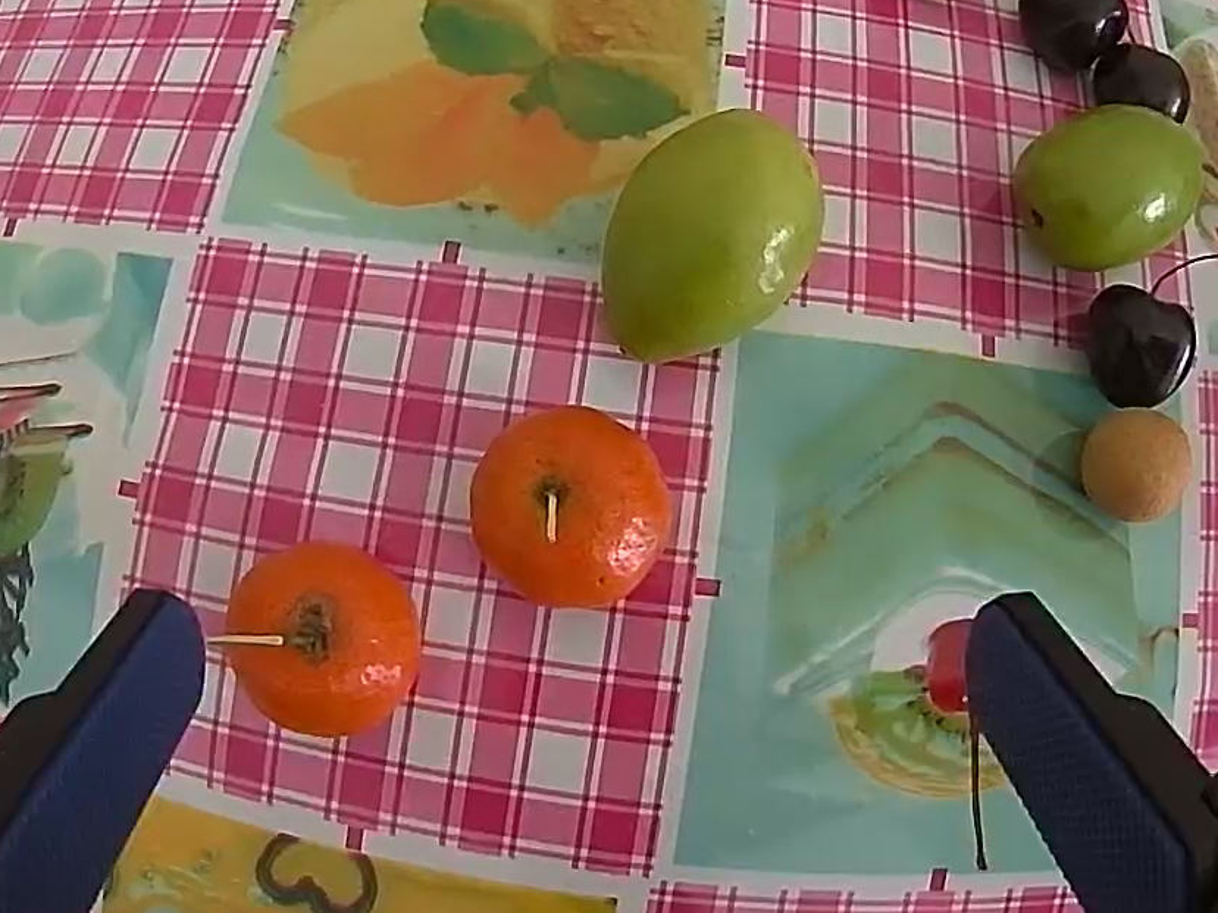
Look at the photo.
Would you need to subtract from the dark cherry at (x=1134, y=77)'s x-coordinate to reach the centre's x?
=> yes
Which way would a fan aimed from the large green oval fruit at (x=717, y=216) at the dark cherry at (x=1134, y=77) push the air, right or left as seen by the camera?
=> right
